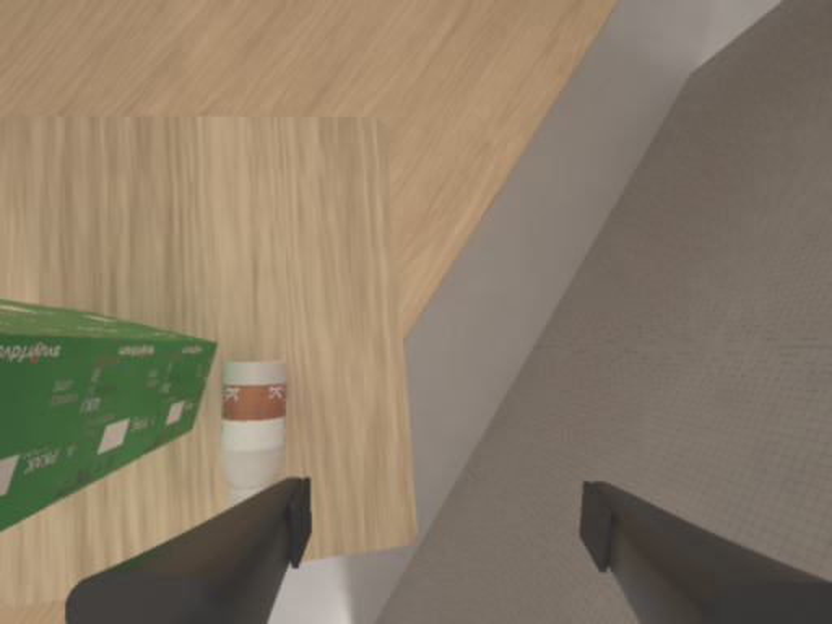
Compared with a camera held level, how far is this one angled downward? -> 80°
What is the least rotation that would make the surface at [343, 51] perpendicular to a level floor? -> 90°
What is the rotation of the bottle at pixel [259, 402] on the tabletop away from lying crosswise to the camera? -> 90°
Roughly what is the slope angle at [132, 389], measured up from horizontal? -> 90°
